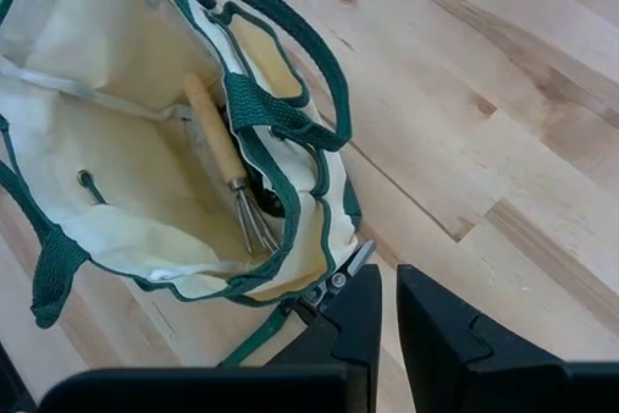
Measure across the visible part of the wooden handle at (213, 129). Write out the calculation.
True size ≈ 8.7 cm
Opposite edges: (190, 74), (235, 178)
Apparent size = √((235 − 190)² + (178 − 74)²) = 113 px
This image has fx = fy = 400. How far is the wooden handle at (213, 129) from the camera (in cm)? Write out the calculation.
Depth = focal length × true size ÷ apparent size = 400 × 8.7 ÷ 113 = 30.8 cm
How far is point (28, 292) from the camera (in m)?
0.376
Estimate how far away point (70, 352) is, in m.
0.355
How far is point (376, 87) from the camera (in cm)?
30.3
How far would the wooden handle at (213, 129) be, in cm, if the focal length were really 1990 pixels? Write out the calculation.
Depth = focal length × true size ÷ apparent size = 1990 × 8.7 ÷ 113 = 153.2 cm
